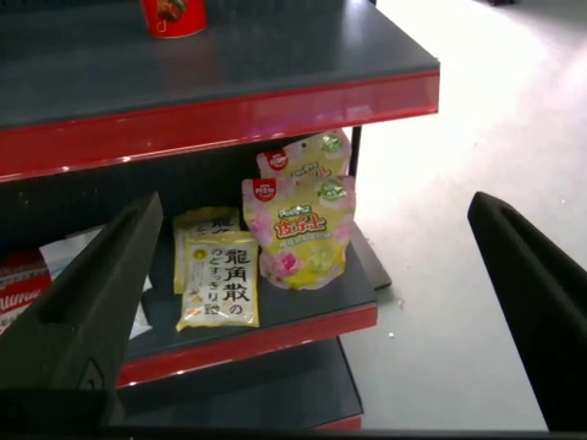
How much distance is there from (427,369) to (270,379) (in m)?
0.492

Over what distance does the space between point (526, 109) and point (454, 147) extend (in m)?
0.540

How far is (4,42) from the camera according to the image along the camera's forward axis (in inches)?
17.44

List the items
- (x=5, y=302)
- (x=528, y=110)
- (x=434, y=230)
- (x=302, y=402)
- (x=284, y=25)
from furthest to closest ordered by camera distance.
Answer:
(x=528, y=110)
(x=434, y=230)
(x=302, y=402)
(x=5, y=302)
(x=284, y=25)

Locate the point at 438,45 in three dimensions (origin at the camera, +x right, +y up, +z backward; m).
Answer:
(0.905, 1.088, -2.542)

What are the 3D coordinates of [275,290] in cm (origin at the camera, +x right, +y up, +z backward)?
(-3.0, -12.3, -71.0)

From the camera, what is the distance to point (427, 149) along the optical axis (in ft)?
6.238

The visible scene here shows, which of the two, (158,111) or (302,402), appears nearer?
(158,111)

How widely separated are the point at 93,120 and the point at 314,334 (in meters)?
0.494

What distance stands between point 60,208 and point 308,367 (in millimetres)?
681

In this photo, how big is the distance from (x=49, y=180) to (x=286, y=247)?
0.437m

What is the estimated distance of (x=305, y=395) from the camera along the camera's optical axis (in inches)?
38.85

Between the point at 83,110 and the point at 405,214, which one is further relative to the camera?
the point at 405,214

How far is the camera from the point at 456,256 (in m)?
1.499

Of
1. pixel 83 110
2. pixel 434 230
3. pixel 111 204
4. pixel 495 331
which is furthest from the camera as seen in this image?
pixel 434 230

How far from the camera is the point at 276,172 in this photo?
0.641 meters

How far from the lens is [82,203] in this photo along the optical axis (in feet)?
2.478

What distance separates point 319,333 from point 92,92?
0.502 m

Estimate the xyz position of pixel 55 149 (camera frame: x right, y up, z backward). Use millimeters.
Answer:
(-189, 56, -317)

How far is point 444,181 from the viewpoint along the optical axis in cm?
176.8

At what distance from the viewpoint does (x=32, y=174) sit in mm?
321

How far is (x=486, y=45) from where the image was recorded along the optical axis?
2.554 metres

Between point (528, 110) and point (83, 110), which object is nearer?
point (83, 110)
